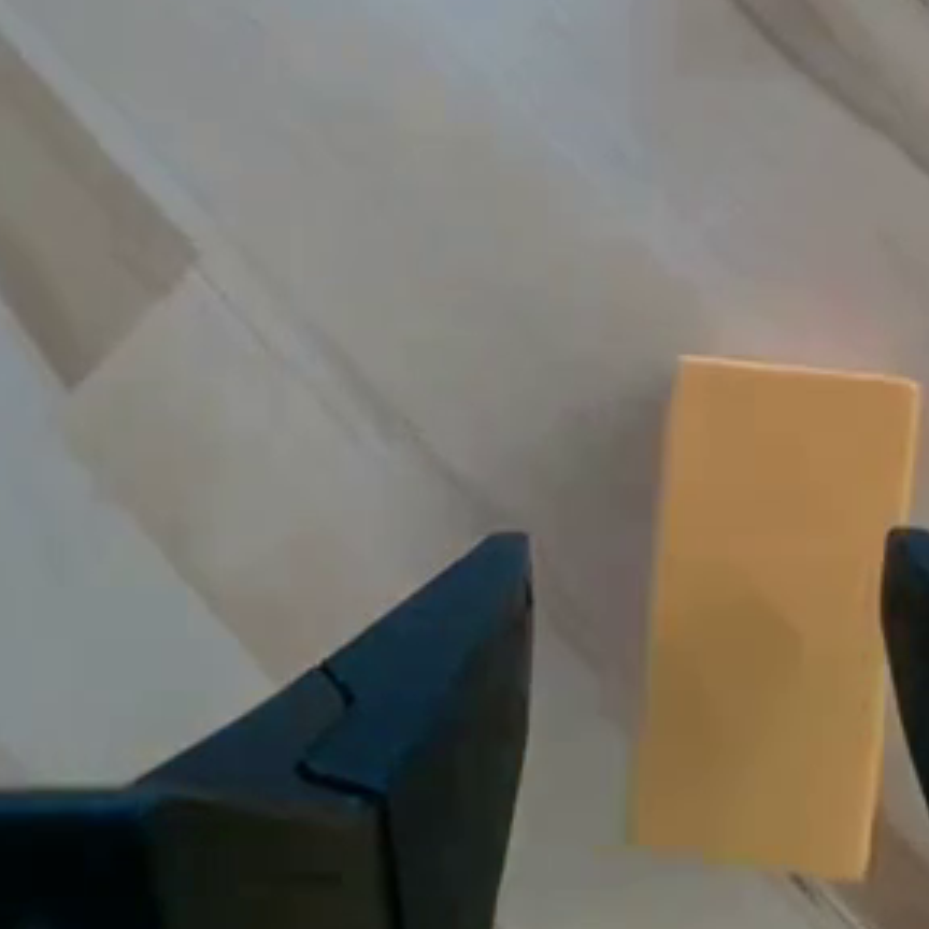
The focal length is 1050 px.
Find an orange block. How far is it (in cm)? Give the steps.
Pixel: (788, 440)
Edges: (746, 862), (798, 368)
Apparent span = sqrt((798 - 746)^2 + (862 - 368)^2) = 497 px
Real span ≈ 6.0 cm
Depth = focal length * real span / apparent span = 1050 * 6.0 / 497 = 12.7 cm
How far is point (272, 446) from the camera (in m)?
0.164
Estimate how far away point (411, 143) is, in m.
0.159
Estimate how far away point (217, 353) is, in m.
0.165
